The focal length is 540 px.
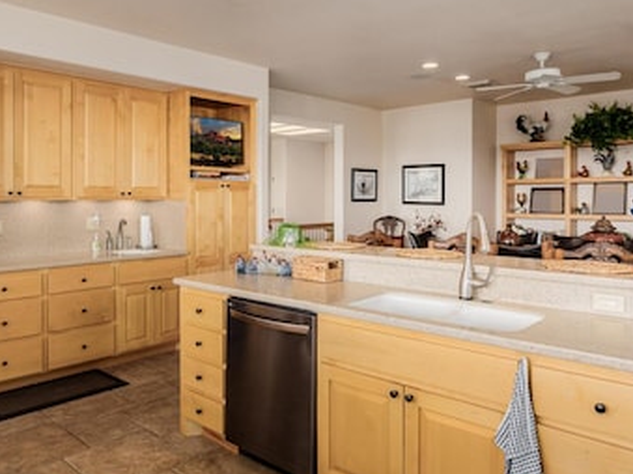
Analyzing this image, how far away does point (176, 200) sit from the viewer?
5.04m

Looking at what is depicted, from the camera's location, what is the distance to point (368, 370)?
2345 millimetres

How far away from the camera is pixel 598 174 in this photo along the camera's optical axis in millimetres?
6852

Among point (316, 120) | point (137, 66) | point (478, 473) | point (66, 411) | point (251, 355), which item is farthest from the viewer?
point (316, 120)

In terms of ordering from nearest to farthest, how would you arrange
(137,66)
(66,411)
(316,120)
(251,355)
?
(251,355) < (66,411) < (137,66) < (316,120)

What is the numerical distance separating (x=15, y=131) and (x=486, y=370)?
3.79 m

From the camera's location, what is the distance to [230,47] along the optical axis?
459cm

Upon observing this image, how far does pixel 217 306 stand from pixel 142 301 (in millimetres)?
1899

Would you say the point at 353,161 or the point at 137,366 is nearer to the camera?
the point at 137,366

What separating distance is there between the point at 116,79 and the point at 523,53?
363cm

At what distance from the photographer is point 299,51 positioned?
15.4 feet

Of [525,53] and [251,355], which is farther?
[525,53]

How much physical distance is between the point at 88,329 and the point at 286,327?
7.84 ft

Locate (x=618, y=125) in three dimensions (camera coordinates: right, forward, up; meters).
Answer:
(3.45, 6.24, 1.29)

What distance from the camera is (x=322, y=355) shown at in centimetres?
251

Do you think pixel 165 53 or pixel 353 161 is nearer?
pixel 165 53

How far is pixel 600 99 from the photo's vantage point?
6795 millimetres

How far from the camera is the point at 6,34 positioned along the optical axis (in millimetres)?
3500

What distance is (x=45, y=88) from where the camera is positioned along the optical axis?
4.13 metres

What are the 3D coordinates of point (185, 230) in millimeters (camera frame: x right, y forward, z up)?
(-1229, 4932, 69)

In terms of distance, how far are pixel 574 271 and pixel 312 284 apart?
134 centimetres

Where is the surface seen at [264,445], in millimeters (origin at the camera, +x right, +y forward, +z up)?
(-276, 2798, -1055)

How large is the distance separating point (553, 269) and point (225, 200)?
3.38 meters
